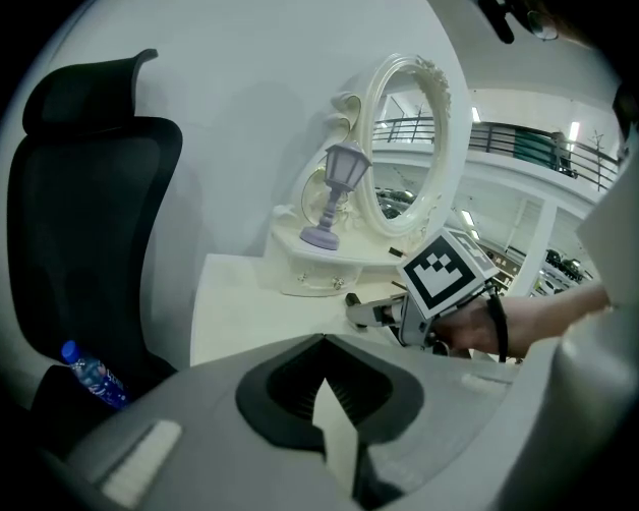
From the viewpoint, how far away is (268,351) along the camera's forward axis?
0.254ft

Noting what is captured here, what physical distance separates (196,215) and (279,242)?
0.726 feet

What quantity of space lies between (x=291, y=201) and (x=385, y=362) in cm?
31.5

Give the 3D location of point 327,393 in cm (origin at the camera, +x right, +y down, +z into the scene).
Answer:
(0.8, 14.4, 12.8)

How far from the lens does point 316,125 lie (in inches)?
12.38

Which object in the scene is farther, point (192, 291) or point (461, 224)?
point (461, 224)

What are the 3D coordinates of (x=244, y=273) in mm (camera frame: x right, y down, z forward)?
(-142, 33, 273)

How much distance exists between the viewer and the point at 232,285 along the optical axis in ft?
0.752

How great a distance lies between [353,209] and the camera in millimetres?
388

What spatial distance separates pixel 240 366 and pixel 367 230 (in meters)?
0.451

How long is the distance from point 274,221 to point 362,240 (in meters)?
0.270

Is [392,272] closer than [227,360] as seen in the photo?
No

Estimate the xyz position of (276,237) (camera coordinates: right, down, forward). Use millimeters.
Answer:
(-77, -32, 267)

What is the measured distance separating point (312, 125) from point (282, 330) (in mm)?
434

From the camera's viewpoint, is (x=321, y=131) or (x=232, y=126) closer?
(x=232, y=126)

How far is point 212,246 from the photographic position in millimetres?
329

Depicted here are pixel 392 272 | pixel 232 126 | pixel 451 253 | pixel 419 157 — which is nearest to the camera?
pixel 451 253

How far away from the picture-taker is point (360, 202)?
1.249 feet

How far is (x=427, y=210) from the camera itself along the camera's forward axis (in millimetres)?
575

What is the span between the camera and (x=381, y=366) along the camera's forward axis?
6.0 cm

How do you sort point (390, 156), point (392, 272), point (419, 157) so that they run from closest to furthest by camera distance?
point (392, 272), point (419, 157), point (390, 156)

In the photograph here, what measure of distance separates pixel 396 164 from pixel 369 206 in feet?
12.323

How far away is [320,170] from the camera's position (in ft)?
0.941
